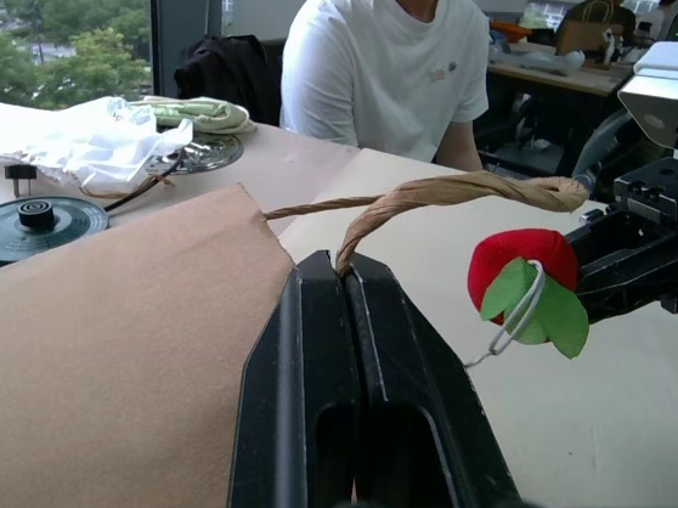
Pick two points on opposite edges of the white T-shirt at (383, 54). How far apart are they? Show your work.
Actual size ≈ 39.8 cm
Edges: (288, 35), (485, 76)
Size in pixels = √((485 - 288)² + (76 - 35)²) = 201 px
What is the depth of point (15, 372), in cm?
10.8
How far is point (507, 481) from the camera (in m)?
0.06
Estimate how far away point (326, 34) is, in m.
0.83
